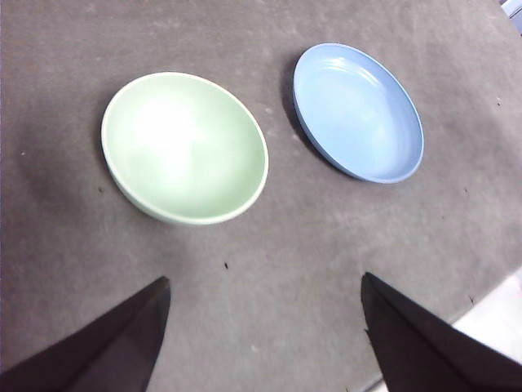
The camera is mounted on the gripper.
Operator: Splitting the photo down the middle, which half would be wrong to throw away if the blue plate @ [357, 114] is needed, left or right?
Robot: Right
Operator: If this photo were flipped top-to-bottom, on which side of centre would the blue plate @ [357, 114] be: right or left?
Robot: Right
